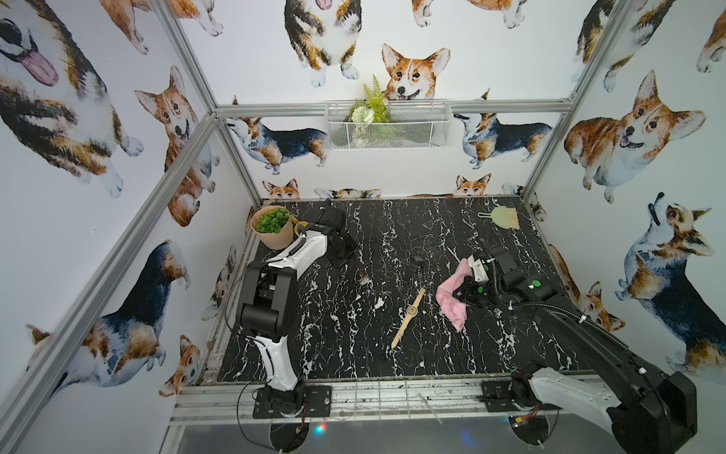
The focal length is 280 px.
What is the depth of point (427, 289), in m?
0.967
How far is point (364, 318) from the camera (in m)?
0.901
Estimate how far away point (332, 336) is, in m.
0.870
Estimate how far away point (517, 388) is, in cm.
67.2
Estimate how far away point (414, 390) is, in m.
0.776
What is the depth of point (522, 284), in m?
0.572
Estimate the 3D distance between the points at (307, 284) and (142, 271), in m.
0.455
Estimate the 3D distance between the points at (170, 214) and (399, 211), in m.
0.782
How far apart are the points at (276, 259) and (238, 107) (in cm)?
64.7
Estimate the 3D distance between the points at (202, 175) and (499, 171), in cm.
110.5
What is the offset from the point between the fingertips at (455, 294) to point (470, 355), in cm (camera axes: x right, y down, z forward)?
5.2, 18.5, 2.9
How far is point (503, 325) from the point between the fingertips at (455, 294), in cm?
22.3
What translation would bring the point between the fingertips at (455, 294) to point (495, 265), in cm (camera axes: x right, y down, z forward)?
3.7, -11.3, -19.0
